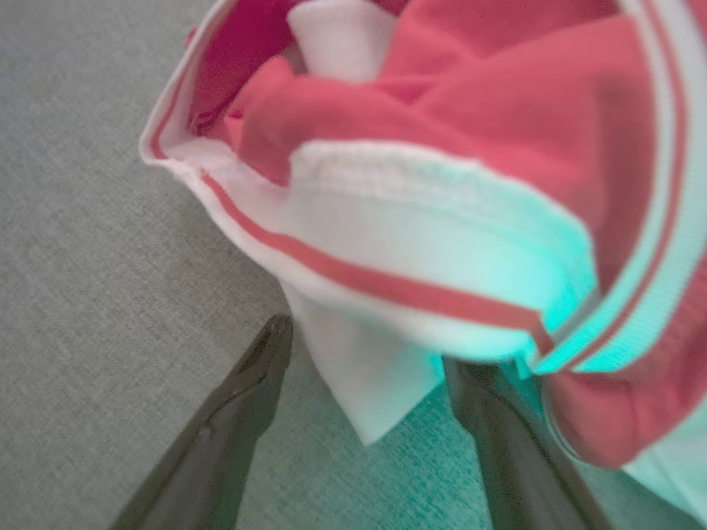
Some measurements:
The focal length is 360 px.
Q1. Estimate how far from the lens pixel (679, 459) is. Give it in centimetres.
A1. 9.0 centimetres

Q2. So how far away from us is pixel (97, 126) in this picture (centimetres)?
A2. 14.4 centimetres

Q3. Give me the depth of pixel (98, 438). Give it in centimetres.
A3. 11.2 centimetres

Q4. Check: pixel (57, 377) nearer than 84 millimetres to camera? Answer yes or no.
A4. No

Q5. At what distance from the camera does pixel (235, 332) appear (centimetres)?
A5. 12.1 centimetres

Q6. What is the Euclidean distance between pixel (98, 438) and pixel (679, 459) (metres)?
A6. 0.172 metres

